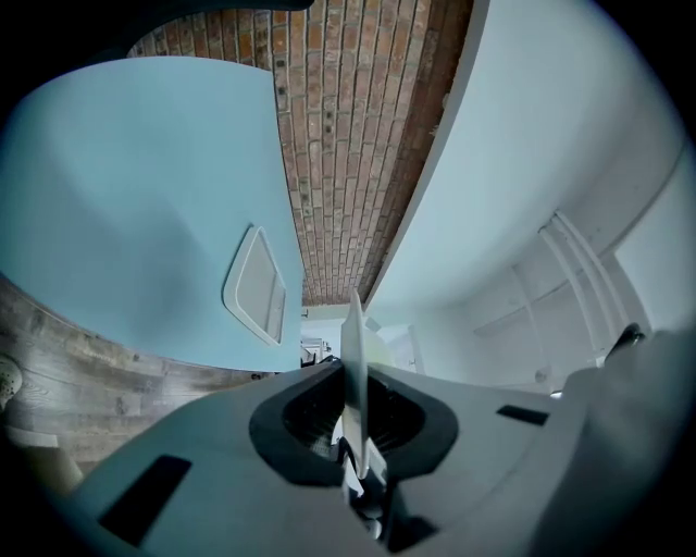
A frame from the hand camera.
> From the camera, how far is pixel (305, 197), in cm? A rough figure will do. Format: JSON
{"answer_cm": 84}
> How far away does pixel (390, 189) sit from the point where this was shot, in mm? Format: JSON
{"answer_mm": 856}
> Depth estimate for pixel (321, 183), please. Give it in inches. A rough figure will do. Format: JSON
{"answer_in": 31}
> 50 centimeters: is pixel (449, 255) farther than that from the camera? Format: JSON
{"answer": true}
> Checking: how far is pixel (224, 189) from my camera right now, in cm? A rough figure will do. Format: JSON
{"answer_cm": 26}
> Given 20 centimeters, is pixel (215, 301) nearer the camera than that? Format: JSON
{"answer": false}
